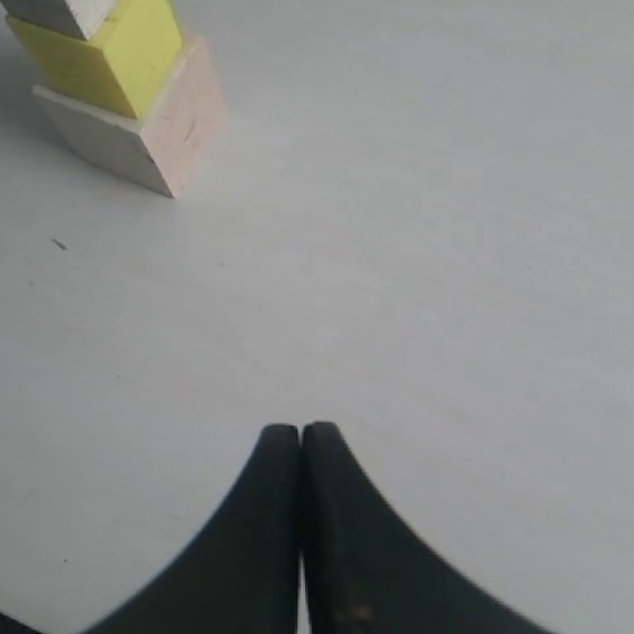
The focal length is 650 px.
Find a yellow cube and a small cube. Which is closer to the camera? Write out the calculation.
Yellow cube: pixel (114, 71), depth ≈ 34.6 cm
Small cube: pixel (155, 151), depth ≈ 40.5 cm
Compare the depths: 34.6 < 40.5
Closer to the camera: yellow cube
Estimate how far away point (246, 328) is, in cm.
41.8
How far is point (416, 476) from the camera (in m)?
0.376
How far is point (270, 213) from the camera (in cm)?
44.5
